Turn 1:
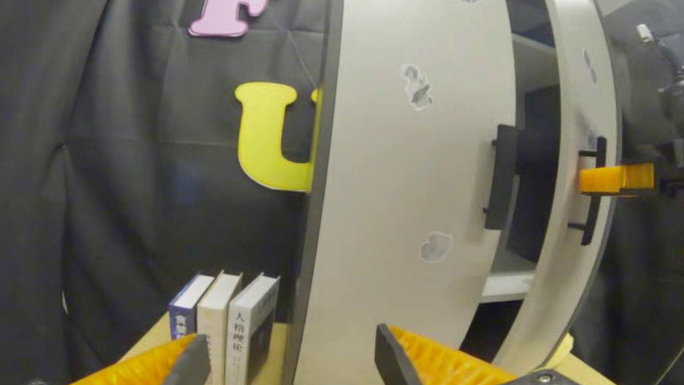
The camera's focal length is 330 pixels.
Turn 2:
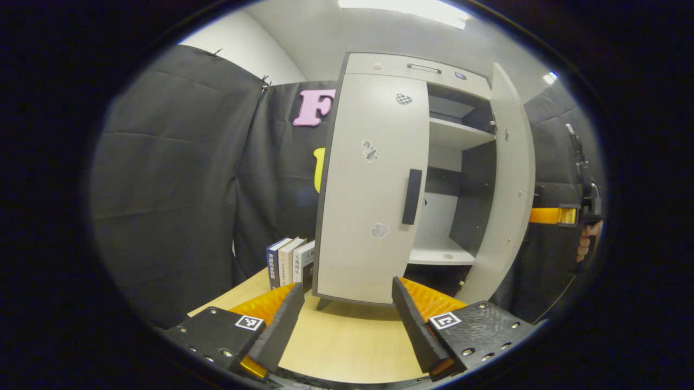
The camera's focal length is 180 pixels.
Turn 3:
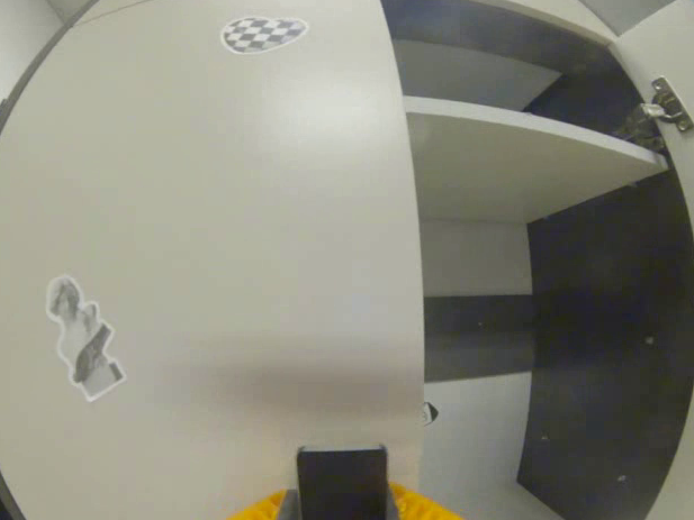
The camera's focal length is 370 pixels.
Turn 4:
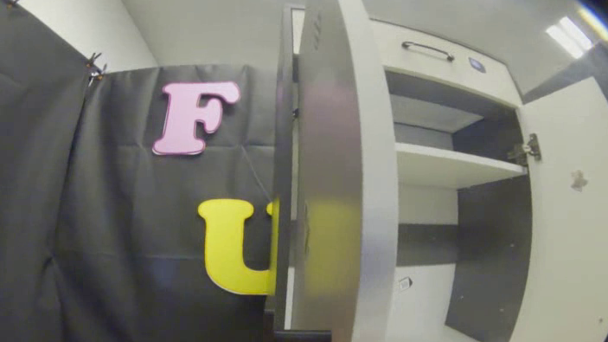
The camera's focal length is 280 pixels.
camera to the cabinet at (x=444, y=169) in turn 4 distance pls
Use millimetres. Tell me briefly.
Depth: 497 mm.
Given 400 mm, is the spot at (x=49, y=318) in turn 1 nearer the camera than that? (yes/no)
no
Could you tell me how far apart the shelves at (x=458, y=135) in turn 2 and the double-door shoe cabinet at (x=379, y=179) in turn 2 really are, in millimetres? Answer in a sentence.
I get 379 mm.
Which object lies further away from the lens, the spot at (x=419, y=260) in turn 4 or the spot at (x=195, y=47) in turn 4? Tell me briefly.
The spot at (x=195, y=47) in turn 4.
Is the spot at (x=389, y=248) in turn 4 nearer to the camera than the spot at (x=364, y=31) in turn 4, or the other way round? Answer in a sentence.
The spot at (x=389, y=248) in turn 4 is nearer the lens.
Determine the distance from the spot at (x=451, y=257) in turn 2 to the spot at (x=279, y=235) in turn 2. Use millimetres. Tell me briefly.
1005 mm or so.
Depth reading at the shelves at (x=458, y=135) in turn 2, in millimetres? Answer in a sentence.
I'd estimate 499 mm.
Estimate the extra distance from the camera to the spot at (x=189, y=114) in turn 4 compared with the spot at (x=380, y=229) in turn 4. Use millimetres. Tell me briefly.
Roughly 805 mm farther from the camera.
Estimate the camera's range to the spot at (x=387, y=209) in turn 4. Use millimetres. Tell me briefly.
Depth: 113 mm.
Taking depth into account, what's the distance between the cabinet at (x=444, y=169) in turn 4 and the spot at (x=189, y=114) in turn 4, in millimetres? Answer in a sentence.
It's about 826 mm.
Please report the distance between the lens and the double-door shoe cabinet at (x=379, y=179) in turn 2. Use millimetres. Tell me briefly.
462 mm or so.
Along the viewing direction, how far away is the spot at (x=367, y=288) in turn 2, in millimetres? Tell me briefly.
Maybe 508 mm.
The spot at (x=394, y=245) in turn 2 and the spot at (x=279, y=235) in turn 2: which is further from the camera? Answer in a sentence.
The more distant is the spot at (x=279, y=235) in turn 2.
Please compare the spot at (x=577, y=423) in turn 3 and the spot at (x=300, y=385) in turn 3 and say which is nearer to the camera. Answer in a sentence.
It's the spot at (x=300, y=385) in turn 3.
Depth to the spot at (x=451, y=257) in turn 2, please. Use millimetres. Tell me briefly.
About 515 mm.
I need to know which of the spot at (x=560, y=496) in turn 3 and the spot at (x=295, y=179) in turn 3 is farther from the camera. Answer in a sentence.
The spot at (x=560, y=496) in turn 3 is further.
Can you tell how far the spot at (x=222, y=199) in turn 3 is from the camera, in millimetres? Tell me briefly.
151 mm.
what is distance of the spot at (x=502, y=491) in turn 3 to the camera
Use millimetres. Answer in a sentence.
It's 432 mm away.
